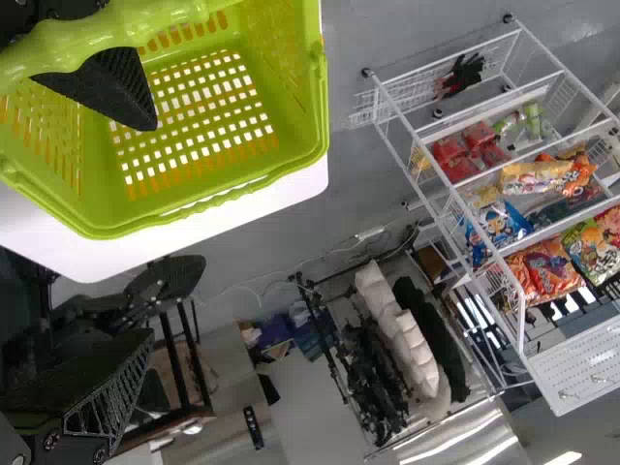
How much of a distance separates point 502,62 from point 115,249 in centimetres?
190.3

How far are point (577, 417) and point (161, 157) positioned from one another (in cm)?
715.0

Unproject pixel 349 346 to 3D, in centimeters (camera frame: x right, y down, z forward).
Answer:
(32.5, 95.4, 308.6)

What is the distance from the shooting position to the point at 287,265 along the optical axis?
3.162m

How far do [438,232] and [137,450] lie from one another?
121.39 inches

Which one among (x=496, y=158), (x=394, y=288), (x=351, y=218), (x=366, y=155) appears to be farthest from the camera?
(x=394, y=288)

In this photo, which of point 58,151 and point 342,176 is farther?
point 342,176

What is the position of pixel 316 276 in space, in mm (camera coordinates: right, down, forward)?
(67, 451, 3605)

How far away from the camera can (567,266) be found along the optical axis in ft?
4.572

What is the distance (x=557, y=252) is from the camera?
1415 mm

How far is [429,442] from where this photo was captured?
322.3 cm

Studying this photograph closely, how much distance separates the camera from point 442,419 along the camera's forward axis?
121.88 inches

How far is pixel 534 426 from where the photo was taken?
6.030m

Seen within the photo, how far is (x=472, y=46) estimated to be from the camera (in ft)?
5.800

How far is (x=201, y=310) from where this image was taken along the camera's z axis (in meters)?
3.246

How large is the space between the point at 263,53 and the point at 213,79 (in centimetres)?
6.6

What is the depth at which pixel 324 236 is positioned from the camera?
297.2 centimetres

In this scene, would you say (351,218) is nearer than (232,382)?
Yes

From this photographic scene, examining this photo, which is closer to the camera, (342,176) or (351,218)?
(342,176)

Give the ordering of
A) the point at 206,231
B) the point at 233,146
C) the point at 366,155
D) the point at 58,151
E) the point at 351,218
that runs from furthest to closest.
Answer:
the point at 351,218, the point at 366,155, the point at 206,231, the point at 233,146, the point at 58,151

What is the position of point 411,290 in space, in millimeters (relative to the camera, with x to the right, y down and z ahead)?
(901, 542, 3363)

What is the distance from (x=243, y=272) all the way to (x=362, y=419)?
1.545 meters

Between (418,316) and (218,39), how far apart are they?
123.29 inches
